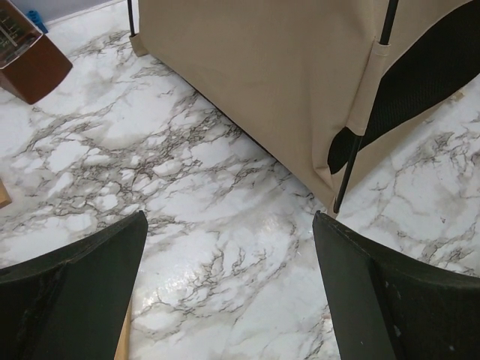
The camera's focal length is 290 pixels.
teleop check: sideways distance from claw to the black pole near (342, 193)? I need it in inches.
4.5 inches right
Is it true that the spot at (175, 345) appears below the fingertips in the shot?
yes
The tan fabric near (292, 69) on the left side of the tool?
no
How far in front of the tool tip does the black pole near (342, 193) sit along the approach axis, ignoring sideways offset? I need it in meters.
0.113 meters
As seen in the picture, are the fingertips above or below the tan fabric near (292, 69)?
below
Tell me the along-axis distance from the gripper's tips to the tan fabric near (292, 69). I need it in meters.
0.180 meters
